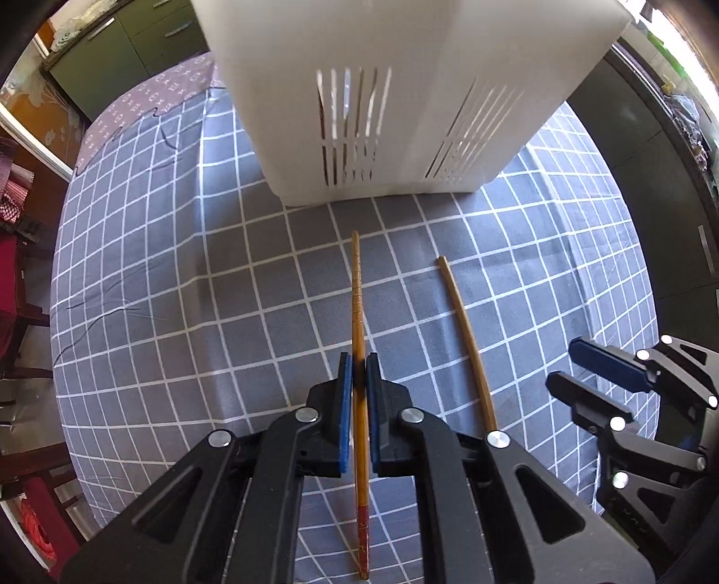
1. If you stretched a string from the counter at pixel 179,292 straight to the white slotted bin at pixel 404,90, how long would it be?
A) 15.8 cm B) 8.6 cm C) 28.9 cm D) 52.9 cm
A) 15.8 cm
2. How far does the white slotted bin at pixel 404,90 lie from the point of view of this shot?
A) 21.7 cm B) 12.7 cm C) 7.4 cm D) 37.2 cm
C) 7.4 cm
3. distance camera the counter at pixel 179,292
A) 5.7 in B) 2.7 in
A) 5.7 in
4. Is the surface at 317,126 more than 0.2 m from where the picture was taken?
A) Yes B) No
B) No
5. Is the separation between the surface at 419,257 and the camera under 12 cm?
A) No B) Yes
A) No
